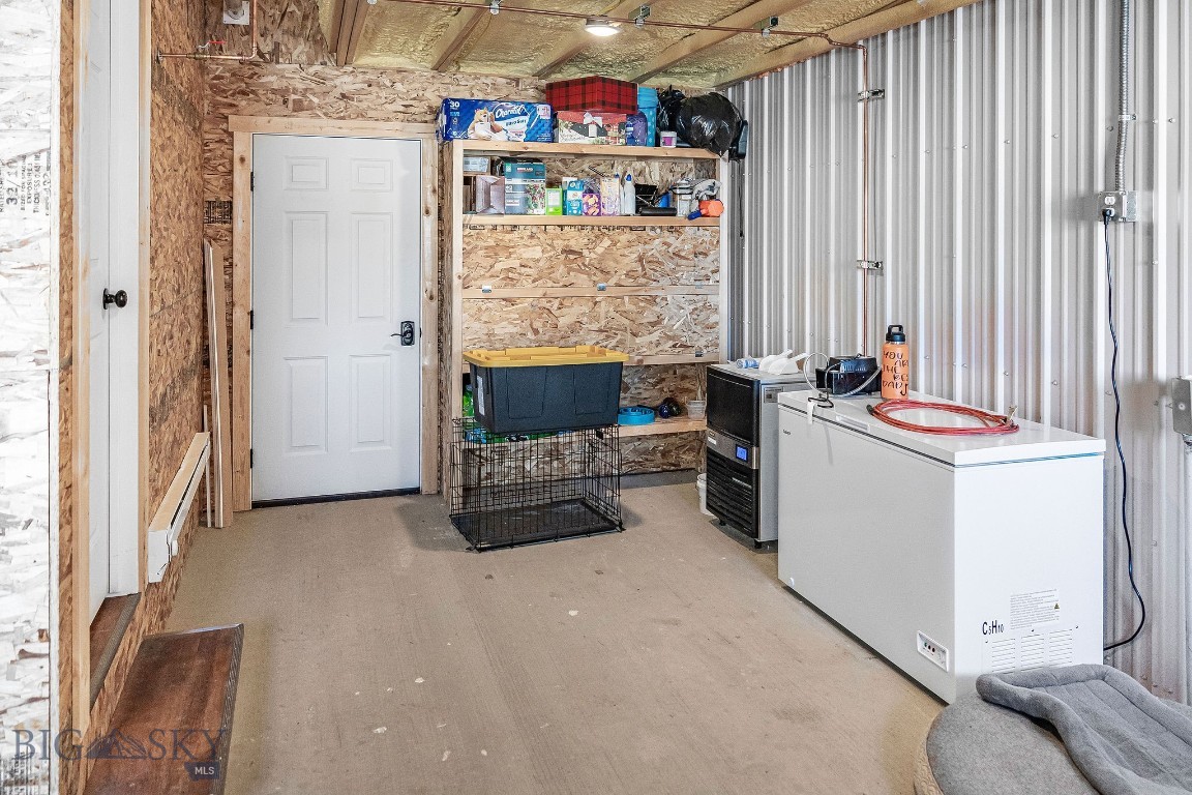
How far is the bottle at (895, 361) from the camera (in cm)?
313.0
